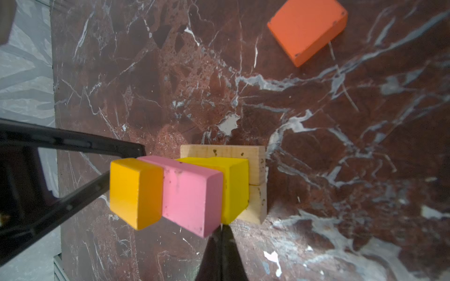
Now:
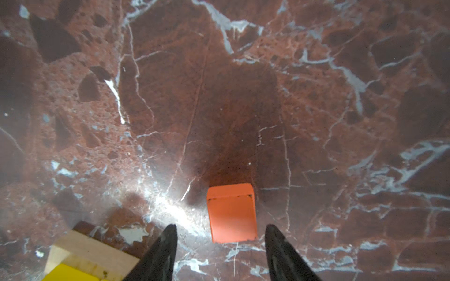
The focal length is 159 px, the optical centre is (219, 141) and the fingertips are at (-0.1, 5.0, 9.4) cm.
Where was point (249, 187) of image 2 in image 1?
out of view
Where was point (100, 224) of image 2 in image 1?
[205, 129]
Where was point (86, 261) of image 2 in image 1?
[201, 147]
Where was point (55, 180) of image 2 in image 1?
[176, 113]
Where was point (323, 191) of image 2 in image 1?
out of view
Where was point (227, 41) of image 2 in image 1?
out of view
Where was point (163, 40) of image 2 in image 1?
out of view
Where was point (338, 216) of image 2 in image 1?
out of view
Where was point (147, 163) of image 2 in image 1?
[219, 58]
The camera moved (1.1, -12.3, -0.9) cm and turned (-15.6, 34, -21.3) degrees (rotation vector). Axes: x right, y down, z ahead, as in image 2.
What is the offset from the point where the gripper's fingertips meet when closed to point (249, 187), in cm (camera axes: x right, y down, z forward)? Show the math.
Same point in image 1: out of view, so can't triangulate
Depth by eye ≈ 10.3 cm
Right of the camera ≈ 2.0 cm
Down from the camera ≈ 2.8 cm
From the fingertips = (right, down, depth) - fingertips = (2.0, 2.8, 10.3) - (-0.1, 5.0, 9.4) = (2.1, -2.2, 0.9) cm
Is that point where the fingertips would close? no
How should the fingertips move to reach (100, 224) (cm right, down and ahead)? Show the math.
Same point in image 1: (205, 129)
Lens distortion: small
Without the rotation = (205, 129) rotated by (15.6, -34, 21.3) degrees = (105, 45)
Disparity in y = 45 - 224 = -179 px
Pixels from centre = 45 - 141 = -96 px
Depth = (focal length * move down - pixels from centre * move ahead) / disparity = (159 * (-12.3) - (-96) * (-0.9)) / (-179) = (-1955.7 - 86.4) / (-179) = -2042.1 / (-179) = 11.4 cm
Right of the camera ≈ -8.5 cm
Down from the camera ≈ 5.6 cm
From the fingertips = (right, down, depth) - fingertips = (-8.5, 5.6, 11.4) - (-0.1, 5.0, 9.4) = (-8.4, 0.6, 2.0) cm
Is that point where the fingertips would close? no
